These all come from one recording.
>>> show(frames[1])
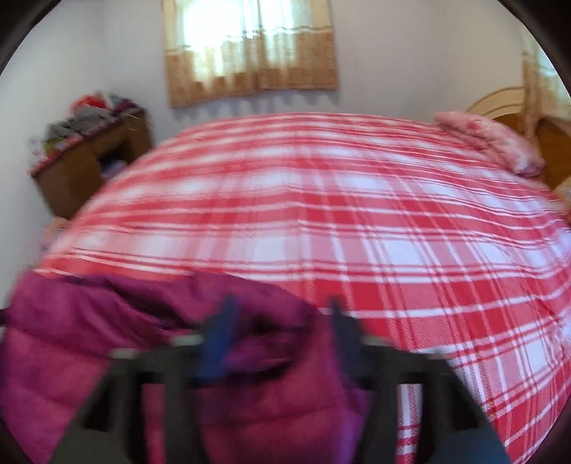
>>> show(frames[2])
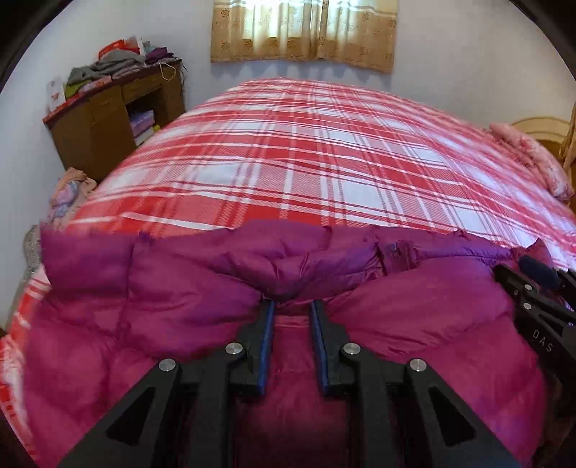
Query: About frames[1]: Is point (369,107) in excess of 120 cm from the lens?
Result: Yes
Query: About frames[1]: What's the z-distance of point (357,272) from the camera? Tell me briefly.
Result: Looks like 20.8 cm.
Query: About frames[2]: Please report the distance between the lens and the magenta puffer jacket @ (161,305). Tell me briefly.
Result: Roughly 10.0 cm.
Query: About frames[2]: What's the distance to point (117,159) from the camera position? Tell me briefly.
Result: Looks like 97.7 cm.
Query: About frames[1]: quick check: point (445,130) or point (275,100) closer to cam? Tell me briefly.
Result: Pretty sure it's point (445,130).
